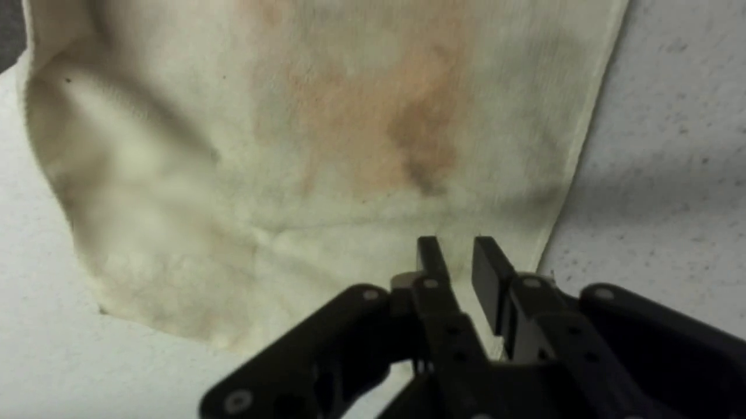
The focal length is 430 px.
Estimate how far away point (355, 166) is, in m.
0.222
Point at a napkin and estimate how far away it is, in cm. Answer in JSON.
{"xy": [350, 134], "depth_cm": 21.4}
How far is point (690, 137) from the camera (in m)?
0.183
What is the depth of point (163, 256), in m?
0.289
